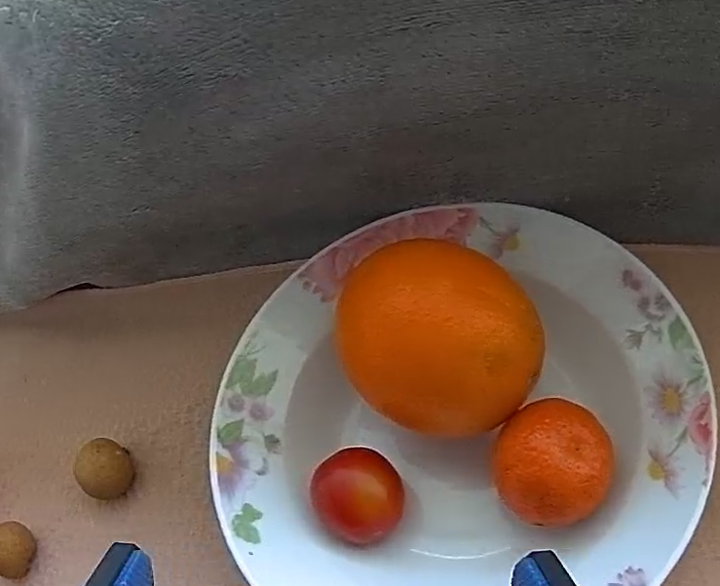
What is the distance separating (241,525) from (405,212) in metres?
0.14

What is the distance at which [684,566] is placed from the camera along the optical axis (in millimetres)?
167

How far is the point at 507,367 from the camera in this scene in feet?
0.57

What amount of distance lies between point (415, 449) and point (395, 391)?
0.129 ft

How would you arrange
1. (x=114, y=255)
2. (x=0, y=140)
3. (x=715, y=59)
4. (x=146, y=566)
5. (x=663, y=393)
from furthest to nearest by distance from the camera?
(x=114, y=255), (x=0, y=140), (x=663, y=393), (x=715, y=59), (x=146, y=566)

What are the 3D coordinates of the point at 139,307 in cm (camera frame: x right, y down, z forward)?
(-11.3, 0.5, 29.6)

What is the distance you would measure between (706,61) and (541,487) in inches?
5.47

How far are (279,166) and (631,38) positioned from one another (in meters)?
0.13

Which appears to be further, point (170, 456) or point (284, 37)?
point (170, 456)

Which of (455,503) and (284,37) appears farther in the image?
(455,503)

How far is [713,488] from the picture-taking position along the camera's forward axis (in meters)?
0.18

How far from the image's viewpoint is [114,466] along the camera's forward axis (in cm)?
23.2

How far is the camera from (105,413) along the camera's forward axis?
10.57 inches

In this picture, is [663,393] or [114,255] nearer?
[663,393]

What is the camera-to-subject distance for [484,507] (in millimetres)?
195

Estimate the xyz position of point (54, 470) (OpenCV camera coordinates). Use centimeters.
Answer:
(-15.2, 8.3, 26.0)

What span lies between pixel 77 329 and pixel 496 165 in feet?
0.76

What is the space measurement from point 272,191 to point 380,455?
0.350 ft

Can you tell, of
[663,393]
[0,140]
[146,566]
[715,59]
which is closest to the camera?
[146,566]

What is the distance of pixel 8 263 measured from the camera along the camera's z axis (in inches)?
10.82

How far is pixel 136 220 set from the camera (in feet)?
0.74

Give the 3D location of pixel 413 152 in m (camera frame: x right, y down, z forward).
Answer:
(0.019, -0.049, 0.206)

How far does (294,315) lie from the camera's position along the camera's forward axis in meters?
0.24
